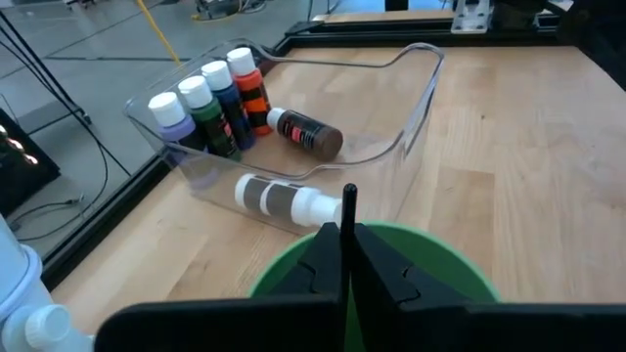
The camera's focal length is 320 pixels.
Prompt: Work out how far the spot at (428, 136) is from the camera's viewpoint. Give it in centimetres.
Response: About 34.6 centimeters

Prompt: The thin dark brush at (348, 211) and the spot at (326, 52): which of them is farther from the lens?
Response: The spot at (326, 52)

Prompt: Looking at this photo, what's the depth of the spot at (25, 235) (centimetres)?
Response: About 156.3 centimeters

Prompt: How far away does the spot at (174, 177) sit from the point where this was shot (centimetres)?
Response: About 36.9 centimeters

Prompt: If I'm looking through this camera, how far away is the spot at (575, 154) (centimetres)?
Response: About 29.1 centimeters

Prompt: Let me know the depth of the spot at (279, 160). Give it in centimetres.
Response: About 35.7 centimeters

Prompt: What is the distance between the camera and the spot at (534, 30) (centimetres)?
Response: About 44.4 centimeters

